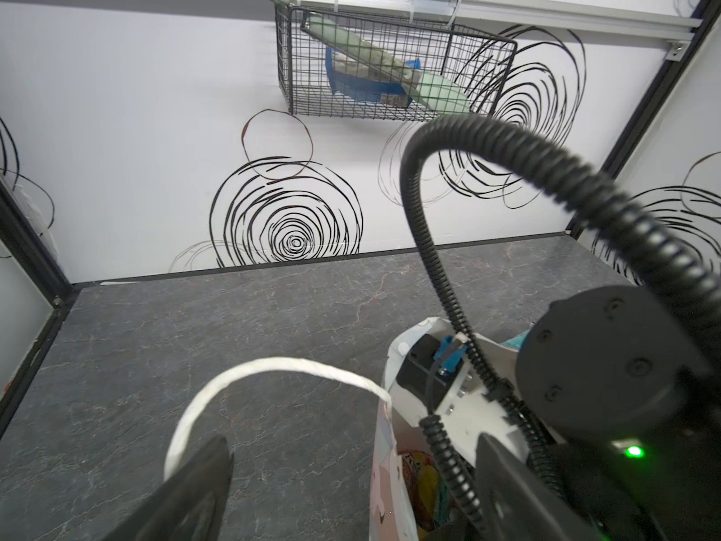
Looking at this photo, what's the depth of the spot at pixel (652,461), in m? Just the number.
0.093

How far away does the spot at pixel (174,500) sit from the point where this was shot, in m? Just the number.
0.065

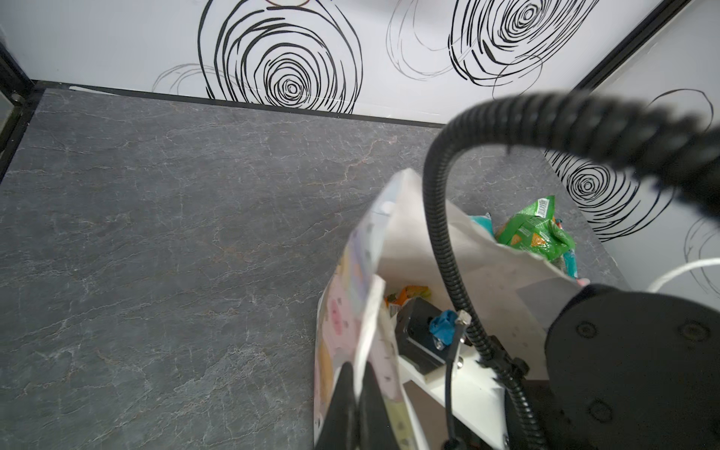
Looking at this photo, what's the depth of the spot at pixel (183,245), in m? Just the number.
0.346

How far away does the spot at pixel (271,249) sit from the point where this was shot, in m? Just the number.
0.380

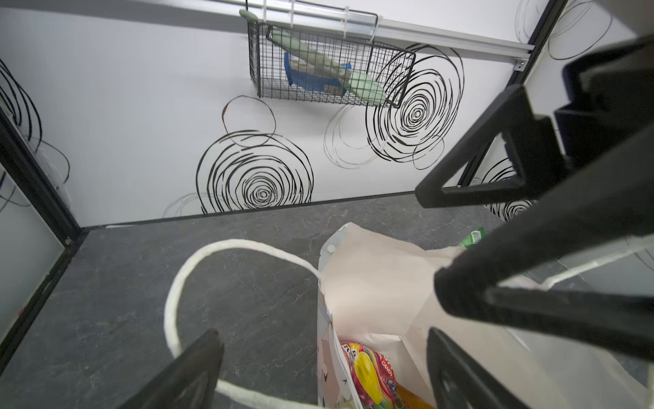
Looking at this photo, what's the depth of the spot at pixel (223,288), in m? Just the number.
0.436

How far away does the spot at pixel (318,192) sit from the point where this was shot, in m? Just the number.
0.715

